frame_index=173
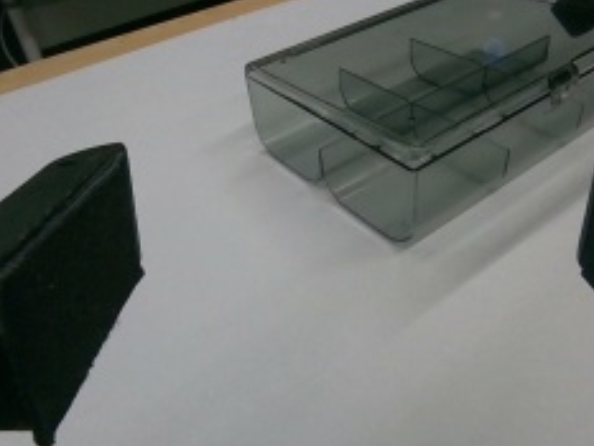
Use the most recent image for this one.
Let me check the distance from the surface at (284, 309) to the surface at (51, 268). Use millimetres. approx. 151 mm
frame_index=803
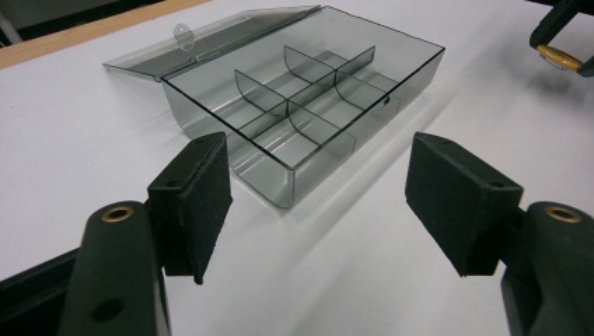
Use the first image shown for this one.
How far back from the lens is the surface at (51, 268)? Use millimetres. approx. 76 mm
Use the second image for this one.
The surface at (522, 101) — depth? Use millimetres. approx. 273 mm
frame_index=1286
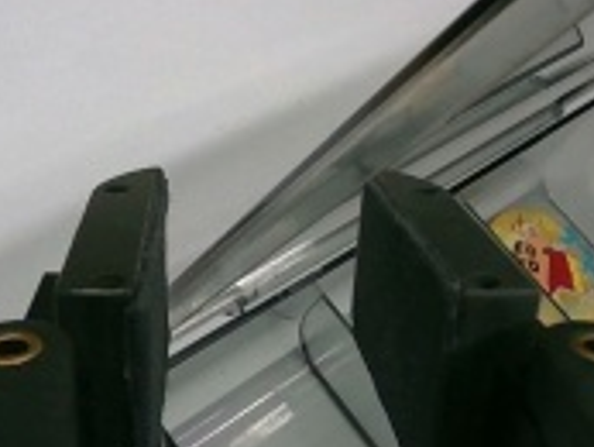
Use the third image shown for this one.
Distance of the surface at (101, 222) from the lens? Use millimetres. approx. 93 mm
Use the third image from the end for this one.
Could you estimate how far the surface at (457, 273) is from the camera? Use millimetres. approx. 225 mm
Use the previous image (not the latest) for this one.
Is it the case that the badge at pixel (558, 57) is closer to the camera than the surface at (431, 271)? no
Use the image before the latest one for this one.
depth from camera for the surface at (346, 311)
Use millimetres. approx. 149 mm
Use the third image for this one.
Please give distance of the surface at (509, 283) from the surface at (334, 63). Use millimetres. approx. 201 mm
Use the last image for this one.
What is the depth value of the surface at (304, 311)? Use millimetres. approx. 190 mm
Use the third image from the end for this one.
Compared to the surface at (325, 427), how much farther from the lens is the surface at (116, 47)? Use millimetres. approx. 324 mm
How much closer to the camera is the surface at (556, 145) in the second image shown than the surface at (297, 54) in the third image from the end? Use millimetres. 64 mm
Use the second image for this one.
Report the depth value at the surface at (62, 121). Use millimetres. approx. 241 mm
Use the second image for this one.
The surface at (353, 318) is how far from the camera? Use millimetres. approx. 147 mm
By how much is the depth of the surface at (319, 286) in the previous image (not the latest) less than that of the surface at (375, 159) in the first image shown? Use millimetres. 62 mm
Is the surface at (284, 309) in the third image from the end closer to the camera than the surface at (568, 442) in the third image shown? no
